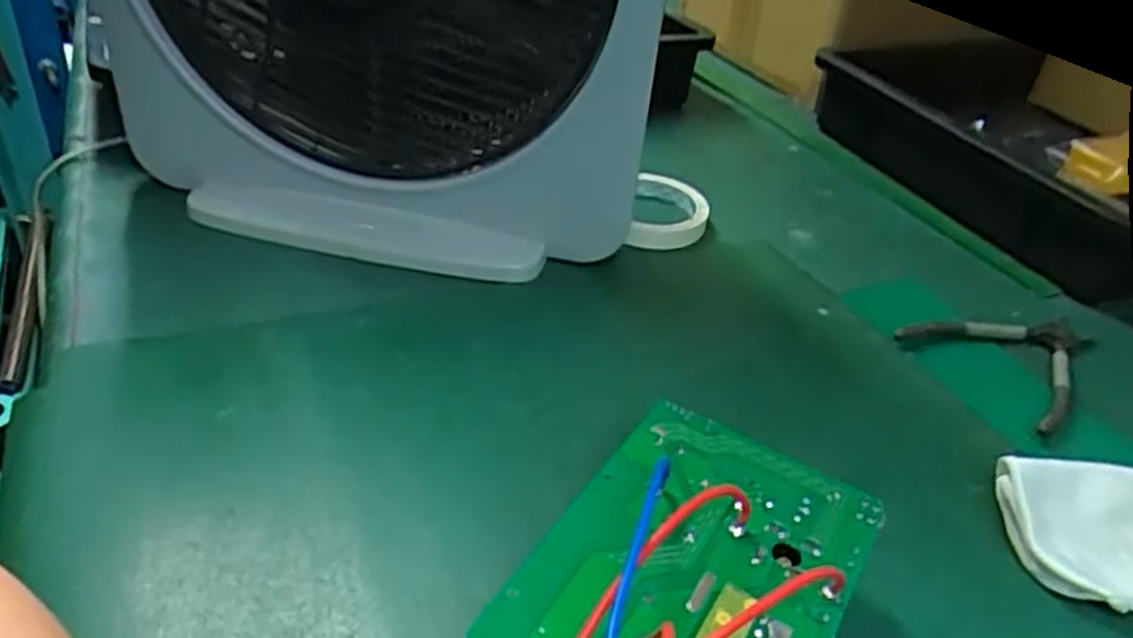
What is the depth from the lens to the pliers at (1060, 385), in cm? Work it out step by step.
Edge pixels: (900, 327), (1057, 432)
Physical size parallel to the image plane ≈ 12.6 cm
Apparent size = √((1057 − 900)² + (432 − 327)²) = 189 px
Focal length ≈ 840 px
Depth = focal length × physical size / apparent size = 840 × 12.6 / 189 = 56.0 cm
